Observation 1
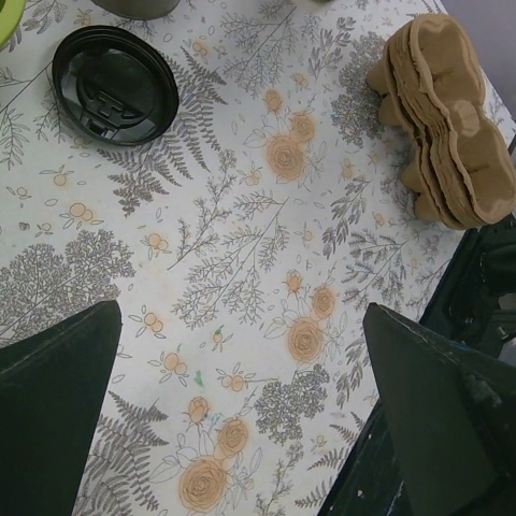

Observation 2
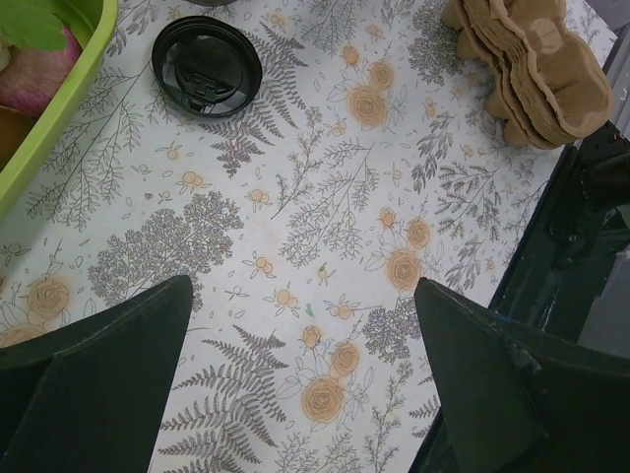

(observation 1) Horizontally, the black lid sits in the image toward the left.
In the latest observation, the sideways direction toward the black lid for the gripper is left.
